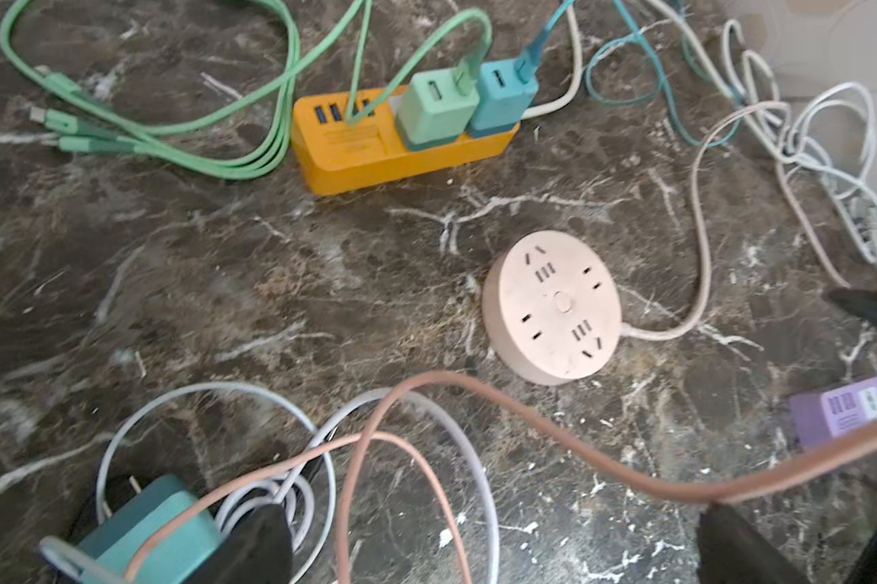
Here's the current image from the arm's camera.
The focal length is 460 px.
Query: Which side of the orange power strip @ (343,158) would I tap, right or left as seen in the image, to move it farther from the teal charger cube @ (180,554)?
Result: left
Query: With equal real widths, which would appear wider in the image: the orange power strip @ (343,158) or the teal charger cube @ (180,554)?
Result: the teal charger cube
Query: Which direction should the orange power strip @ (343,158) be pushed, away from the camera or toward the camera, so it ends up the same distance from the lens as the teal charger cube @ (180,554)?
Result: toward the camera
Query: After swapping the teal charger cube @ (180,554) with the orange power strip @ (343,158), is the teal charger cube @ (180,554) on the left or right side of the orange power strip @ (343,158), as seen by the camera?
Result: right
